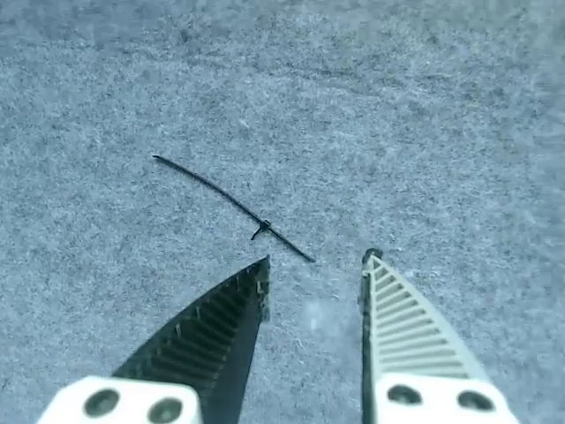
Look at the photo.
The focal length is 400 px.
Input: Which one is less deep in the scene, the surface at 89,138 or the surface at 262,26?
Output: The surface at 262,26
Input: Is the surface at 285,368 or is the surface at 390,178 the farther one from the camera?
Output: The surface at 285,368
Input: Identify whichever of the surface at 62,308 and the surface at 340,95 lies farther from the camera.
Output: The surface at 62,308
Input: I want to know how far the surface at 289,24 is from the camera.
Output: 0.204 metres
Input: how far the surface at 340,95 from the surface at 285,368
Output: 0.160 metres
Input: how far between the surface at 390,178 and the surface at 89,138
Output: 0.177 metres
